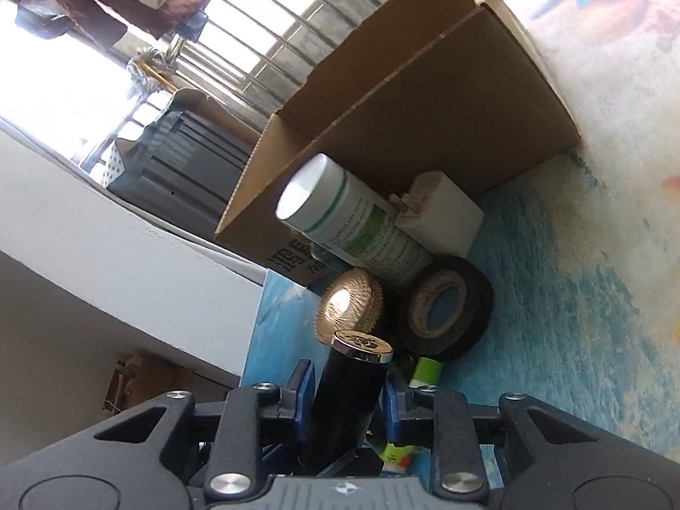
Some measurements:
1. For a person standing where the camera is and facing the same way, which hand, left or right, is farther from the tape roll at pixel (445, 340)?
Left
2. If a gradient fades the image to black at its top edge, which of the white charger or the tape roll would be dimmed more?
The white charger
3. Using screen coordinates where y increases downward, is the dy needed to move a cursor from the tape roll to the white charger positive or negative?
Negative
